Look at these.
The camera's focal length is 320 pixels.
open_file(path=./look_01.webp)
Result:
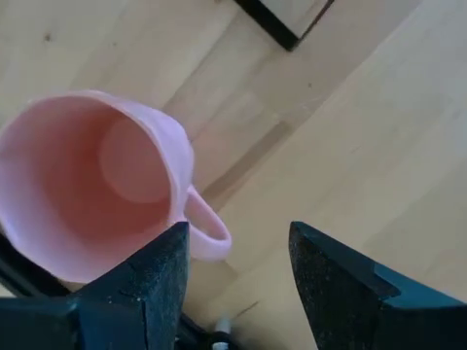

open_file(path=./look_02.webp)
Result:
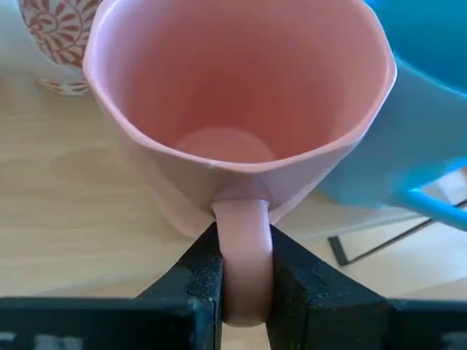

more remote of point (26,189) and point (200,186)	point (26,189)
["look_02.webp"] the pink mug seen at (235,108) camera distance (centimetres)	15.3
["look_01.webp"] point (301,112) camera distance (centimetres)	21.7
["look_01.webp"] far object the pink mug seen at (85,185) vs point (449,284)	point (449,284)
